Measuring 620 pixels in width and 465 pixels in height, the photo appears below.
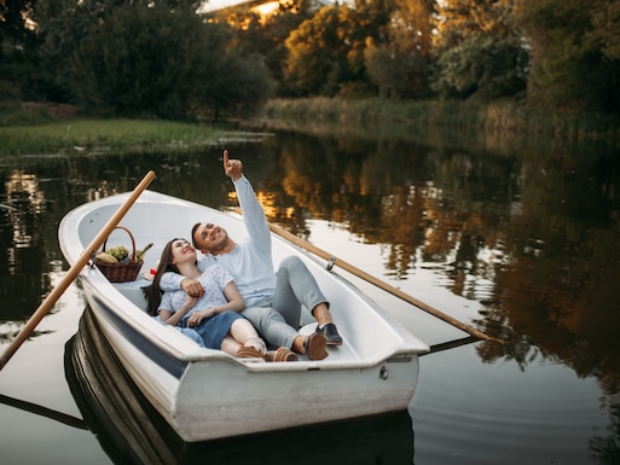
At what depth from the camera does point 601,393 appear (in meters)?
4.00

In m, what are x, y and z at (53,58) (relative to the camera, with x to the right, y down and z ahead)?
(-9.29, -6.31, 26.14)

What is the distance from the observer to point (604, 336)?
4962 millimetres

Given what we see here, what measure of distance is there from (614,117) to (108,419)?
1067 inches

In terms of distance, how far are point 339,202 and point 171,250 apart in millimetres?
6583

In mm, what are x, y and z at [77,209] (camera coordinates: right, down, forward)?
(-1930, -191, 6008)

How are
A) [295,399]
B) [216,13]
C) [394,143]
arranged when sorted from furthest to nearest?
1. [216,13]
2. [394,143]
3. [295,399]

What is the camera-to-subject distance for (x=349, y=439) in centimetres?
342

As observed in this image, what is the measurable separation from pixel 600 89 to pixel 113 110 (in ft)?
58.9

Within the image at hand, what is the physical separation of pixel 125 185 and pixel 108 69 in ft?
47.1

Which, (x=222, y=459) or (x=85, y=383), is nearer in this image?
(x=222, y=459)

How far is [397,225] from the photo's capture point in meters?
8.98

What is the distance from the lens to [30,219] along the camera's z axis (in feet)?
27.8

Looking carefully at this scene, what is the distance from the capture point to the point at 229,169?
167 inches

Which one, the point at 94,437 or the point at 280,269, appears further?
the point at 280,269

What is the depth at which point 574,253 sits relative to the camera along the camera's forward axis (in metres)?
7.64

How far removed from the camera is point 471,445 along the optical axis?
335 centimetres

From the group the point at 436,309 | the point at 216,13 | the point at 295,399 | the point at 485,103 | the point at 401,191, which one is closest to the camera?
the point at 295,399

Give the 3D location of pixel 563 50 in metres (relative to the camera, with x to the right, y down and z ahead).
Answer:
(9.68, -6.96, 27.27)

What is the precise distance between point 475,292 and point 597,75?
2363 cm

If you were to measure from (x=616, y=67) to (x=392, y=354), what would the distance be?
87.6ft

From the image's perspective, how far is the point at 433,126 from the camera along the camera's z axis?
3831 centimetres

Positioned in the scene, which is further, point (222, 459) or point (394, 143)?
point (394, 143)
